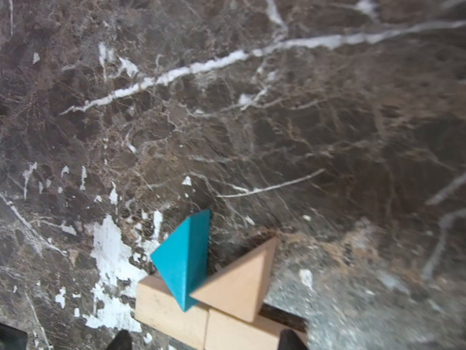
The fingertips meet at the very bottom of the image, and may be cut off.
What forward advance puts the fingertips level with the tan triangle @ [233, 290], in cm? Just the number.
4.7

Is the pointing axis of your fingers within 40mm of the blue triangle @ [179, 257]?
yes

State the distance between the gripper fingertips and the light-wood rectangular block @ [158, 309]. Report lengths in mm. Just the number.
104

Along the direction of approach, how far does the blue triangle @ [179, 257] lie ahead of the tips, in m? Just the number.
0.065

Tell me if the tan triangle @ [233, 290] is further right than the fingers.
yes

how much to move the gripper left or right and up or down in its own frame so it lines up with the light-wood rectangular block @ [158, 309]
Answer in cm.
left: 3.4, down: 6.6

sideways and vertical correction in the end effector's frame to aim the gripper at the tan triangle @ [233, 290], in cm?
right: 1.6, down: 2.2

